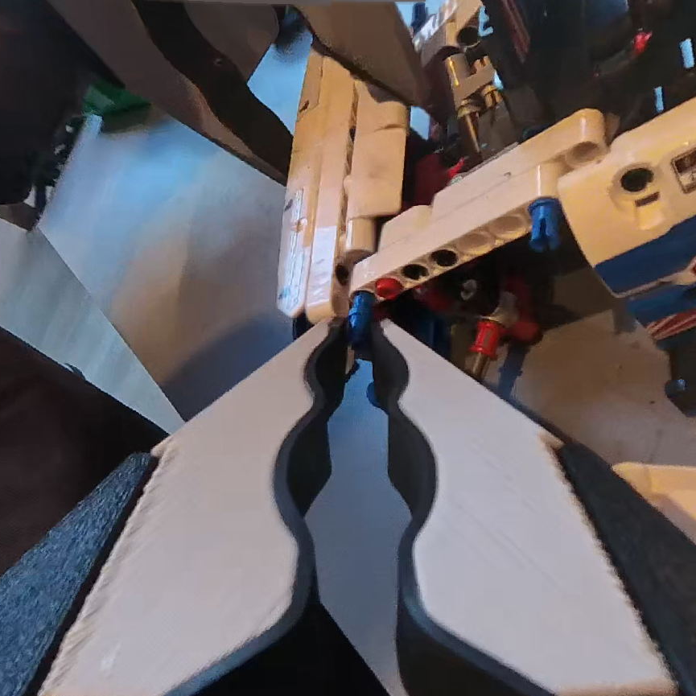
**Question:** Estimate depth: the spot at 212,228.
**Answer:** about 0.36 m

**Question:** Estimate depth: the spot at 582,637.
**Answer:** about 0.07 m

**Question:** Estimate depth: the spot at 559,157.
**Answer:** about 0.12 m

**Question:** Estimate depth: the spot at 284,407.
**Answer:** about 0.11 m

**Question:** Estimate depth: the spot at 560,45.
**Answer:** about 0.12 m

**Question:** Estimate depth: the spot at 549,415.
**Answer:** about 0.16 m

